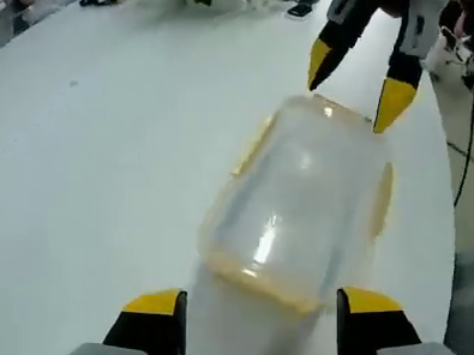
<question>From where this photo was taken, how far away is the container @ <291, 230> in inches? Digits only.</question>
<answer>9.0</answer>
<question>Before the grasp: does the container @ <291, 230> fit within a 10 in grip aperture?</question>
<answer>yes</answer>
